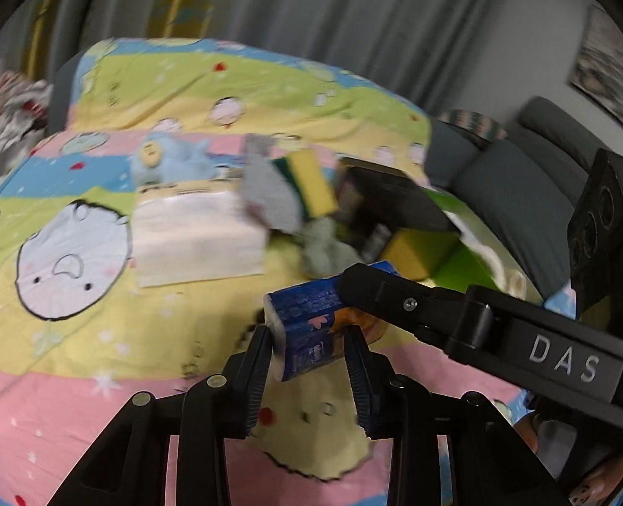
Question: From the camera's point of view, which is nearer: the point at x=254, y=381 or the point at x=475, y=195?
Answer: I'd say the point at x=254, y=381.

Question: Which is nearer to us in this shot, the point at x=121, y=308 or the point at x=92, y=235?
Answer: the point at x=121, y=308

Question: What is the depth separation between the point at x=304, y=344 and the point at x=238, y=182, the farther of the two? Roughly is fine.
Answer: Something like 15 cm.

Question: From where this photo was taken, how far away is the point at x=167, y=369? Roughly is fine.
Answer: Around 15 cm.

